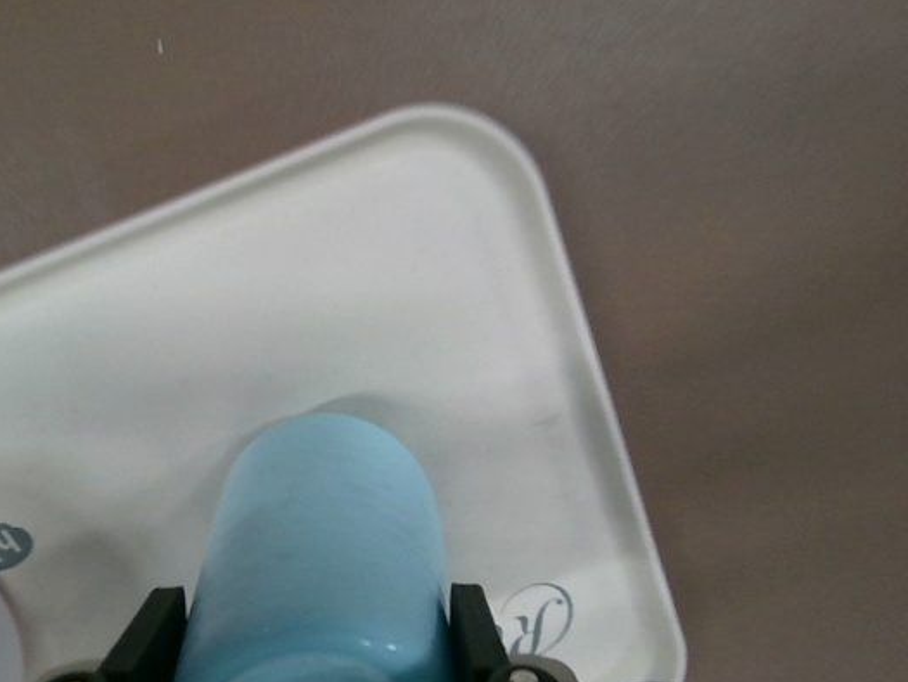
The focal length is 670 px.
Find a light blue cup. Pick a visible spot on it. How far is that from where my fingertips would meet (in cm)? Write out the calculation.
Where the fingertips would meet: at (317, 616), depth ≈ 16.4 cm
Light blue cup: at (313, 665), depth ≈ 11.6 cm
Forward = object depth − fingertip depth = 11.6 − 16.4 = -4.8 cm
Right of the fingertips ≈ 0.2 cm
Down from the fingertips ≈ -1.0 cm
Straight-line distance = √(forward² + right² + down²) = √((-4.8)² + 0.2² + (-1.0)²) = 4.9 cm
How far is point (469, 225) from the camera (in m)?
0.197
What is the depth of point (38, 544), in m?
0.216
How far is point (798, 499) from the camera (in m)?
0.220
